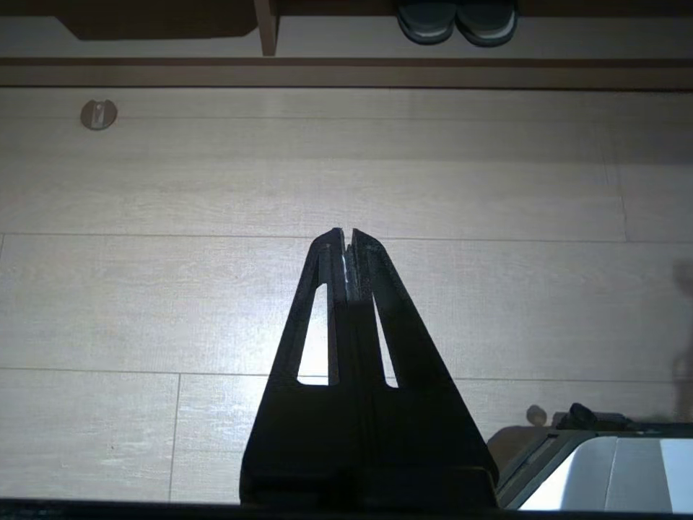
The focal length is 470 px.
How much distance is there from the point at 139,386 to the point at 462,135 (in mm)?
604

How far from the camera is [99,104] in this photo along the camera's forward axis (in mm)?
722

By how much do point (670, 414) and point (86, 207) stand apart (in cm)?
87.1

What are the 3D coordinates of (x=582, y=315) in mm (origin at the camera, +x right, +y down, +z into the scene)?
(330, 79, 687)

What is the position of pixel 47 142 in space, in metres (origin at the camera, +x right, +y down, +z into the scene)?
(-0.472, -0.186, 0.699)

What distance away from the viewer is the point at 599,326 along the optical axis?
68.4 centimetres

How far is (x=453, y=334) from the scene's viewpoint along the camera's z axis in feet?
2.188

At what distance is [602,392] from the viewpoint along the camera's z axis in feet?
2.164

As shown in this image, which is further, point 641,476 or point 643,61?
point 643,61

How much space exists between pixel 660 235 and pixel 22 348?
0.935 meters

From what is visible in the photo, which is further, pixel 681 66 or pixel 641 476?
pixel 681 66

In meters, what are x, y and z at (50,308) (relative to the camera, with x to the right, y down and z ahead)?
(-0.425, 0.070, 0.634)

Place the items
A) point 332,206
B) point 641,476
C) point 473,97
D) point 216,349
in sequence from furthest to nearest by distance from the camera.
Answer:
point 473,97, point 332,206, point 216,349, point 641,476

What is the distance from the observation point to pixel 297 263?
0.682 meters

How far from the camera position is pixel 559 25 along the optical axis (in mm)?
725

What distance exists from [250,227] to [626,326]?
0.551 m

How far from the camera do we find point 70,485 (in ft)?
1.888

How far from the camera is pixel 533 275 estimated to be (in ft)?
2.290

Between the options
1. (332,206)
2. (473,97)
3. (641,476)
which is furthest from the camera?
(473,97)

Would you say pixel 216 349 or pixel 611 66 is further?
pixel 611 66

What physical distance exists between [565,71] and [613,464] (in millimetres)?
572

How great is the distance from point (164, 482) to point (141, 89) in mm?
593

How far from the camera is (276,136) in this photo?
728 millimetres
